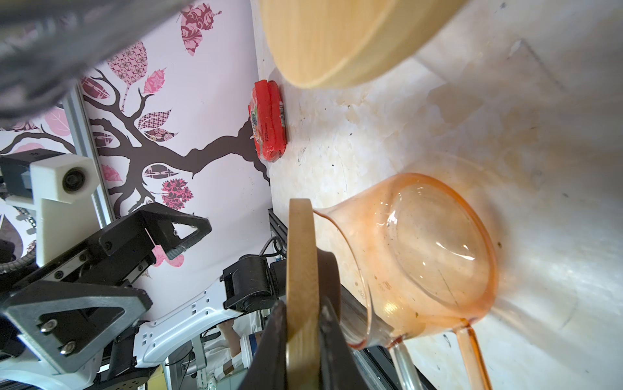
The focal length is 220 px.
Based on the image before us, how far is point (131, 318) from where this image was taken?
0.158 m

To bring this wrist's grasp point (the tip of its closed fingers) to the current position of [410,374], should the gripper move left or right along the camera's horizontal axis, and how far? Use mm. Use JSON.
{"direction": "right", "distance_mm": 56}

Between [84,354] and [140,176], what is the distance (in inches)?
21.25

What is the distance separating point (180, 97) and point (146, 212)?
0.468 meters

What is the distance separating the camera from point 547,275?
4.24 inches

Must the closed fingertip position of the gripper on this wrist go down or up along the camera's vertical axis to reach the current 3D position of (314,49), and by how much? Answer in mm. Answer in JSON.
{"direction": "up", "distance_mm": 77}

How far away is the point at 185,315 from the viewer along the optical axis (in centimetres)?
39.9

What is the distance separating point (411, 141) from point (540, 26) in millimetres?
84

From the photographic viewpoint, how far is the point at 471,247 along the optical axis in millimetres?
138

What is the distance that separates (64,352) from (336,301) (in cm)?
20.0

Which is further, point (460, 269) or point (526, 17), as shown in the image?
point (460, 269)

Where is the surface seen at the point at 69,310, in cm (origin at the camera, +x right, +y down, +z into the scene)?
(-17.0, 8.6, 15.9)

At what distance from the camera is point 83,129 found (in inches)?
20.22

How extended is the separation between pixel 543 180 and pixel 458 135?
0.047m

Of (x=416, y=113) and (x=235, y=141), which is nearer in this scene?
(x=416, y=113)

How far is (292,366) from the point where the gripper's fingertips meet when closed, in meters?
0.025

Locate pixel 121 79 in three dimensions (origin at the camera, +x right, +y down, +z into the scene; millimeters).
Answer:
(-458, -249, 551)

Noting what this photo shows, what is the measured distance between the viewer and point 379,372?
0.255m

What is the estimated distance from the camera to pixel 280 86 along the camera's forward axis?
0.450 metres

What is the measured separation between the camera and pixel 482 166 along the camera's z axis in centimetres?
12.8

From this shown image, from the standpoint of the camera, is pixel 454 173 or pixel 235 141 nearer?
pixel 454 173

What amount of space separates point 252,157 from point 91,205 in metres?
0.501

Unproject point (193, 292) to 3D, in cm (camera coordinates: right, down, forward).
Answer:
(-34.7, 31.7, 69.3)

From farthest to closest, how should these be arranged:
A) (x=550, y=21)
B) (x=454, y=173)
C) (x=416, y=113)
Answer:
(x=416, y=113) > (x=454, y=173) > (x=550, y=21)

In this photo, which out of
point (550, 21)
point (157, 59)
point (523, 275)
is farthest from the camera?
point (157, 59)

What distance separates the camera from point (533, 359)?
118 mm

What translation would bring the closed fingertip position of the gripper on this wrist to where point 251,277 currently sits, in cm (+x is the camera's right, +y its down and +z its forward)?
(-8.7, 9.8, 28.4)
